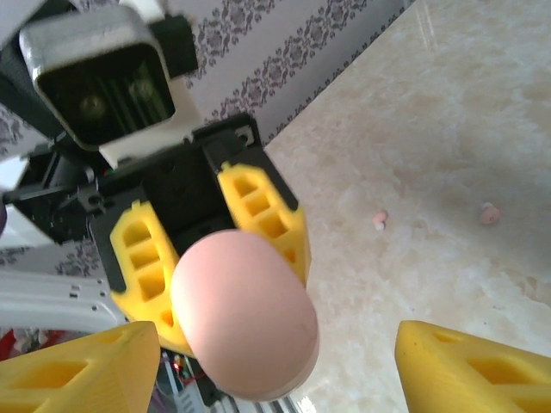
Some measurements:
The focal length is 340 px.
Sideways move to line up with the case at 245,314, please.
Left: 1.0 cm.
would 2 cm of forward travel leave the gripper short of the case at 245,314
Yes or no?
No.
